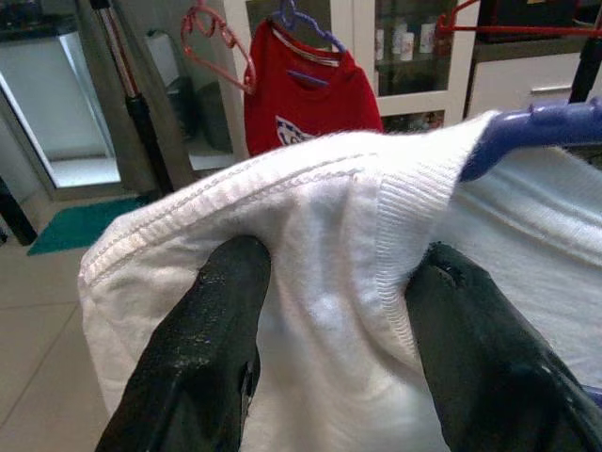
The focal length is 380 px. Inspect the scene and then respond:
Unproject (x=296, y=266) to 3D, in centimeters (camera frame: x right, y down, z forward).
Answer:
(-0.2, 1.1, 10.4)

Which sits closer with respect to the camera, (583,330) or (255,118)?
(583,330)

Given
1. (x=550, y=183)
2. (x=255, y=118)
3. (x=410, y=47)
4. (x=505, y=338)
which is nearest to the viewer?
(x=505, y=338)

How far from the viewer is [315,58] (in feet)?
1.853

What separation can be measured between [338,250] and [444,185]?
0.104 ft

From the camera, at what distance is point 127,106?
63.5 centimetres

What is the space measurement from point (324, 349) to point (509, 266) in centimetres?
5.8

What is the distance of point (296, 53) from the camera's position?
582 mm

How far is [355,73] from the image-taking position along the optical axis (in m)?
0.528

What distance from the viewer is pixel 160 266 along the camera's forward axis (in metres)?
0.114

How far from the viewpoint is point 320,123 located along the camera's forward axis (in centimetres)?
61.3

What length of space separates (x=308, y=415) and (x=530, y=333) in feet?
0.315

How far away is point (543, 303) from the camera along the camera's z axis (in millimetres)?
108

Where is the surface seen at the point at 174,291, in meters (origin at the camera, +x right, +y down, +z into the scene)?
(-0.039, 0.019, 0.116)

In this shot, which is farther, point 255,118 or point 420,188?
point 255,118

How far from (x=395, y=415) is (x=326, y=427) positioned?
2.7cm

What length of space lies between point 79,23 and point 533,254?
139.7 cm

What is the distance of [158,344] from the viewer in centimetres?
6.3

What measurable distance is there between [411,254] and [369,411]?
0.060 metres

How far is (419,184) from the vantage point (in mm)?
82

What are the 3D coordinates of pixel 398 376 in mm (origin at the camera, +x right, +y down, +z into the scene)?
(29, 45, 115)

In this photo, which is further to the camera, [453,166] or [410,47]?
[410,47]

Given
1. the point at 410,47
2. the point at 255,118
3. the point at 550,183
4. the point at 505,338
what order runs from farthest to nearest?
the point at 410,47 > the point at 255,118 > the point at 550,183 > the point at 505,338
